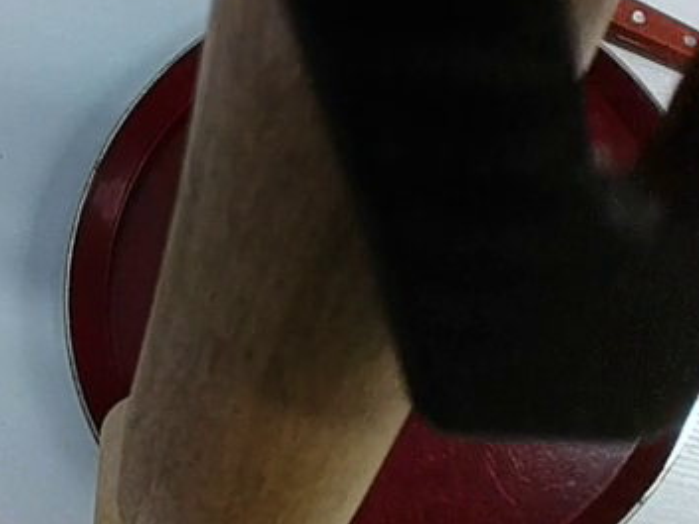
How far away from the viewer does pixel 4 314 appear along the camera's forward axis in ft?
1.084

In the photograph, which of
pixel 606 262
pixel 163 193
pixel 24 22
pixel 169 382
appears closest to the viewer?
pixel 606 262

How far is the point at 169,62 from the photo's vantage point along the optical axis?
1.167ft

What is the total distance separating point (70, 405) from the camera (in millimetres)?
316

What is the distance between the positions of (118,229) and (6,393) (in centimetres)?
10.8

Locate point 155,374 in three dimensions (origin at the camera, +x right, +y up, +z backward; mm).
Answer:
(-17, -10, -59)

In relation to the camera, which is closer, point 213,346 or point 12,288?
point 213,346

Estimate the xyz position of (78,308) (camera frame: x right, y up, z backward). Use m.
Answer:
(-0.131, -0.024, -0.309)

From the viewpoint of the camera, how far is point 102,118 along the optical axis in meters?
0.352

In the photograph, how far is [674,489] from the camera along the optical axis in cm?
28.1

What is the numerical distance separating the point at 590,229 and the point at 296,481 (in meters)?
0.038

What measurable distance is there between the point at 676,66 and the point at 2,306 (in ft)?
1.259

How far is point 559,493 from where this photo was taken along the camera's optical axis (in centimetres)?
28.2

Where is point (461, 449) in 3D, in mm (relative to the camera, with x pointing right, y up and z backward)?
(51, -83, -291)

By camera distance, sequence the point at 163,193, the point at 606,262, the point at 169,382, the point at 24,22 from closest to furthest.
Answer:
the point at 606,262
the point at 169,382
the point at 163,193
the point at 24,22

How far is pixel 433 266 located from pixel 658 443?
0.942 ft

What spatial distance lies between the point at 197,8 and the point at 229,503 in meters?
0.354

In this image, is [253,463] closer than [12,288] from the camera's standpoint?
Yes

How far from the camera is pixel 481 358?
35 millimetres

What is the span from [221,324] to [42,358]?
31.4 cm

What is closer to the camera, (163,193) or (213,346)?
(213,346)

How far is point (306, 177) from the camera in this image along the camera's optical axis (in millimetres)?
42

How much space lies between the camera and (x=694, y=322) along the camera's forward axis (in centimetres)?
3.3
